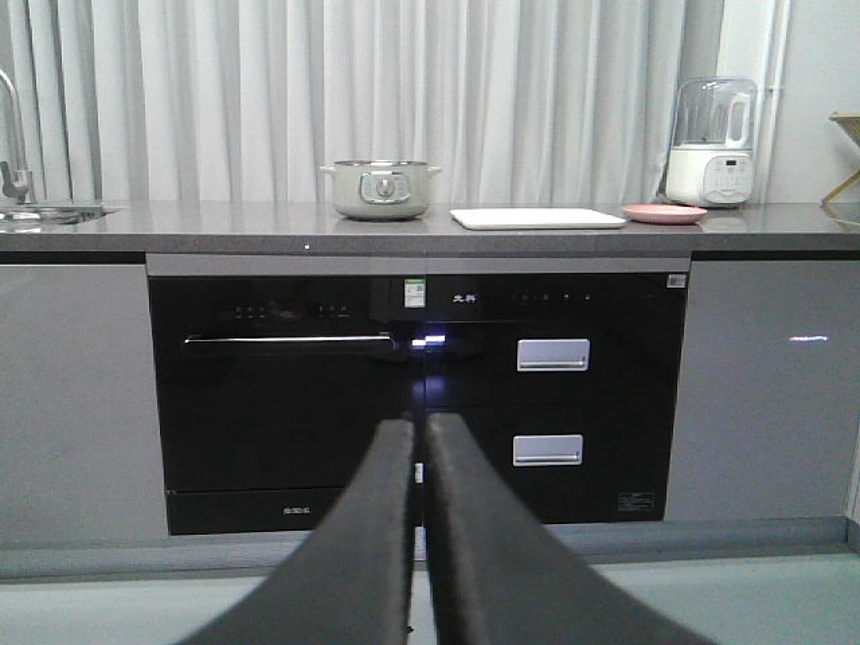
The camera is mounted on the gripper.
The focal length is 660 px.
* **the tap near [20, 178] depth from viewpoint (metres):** 1.696
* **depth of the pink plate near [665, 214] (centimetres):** 154.7
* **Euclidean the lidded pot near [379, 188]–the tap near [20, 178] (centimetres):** 93.6
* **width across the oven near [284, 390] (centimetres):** 57.4
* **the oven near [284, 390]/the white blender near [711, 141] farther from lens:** white blender
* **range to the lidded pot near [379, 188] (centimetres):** 152.4
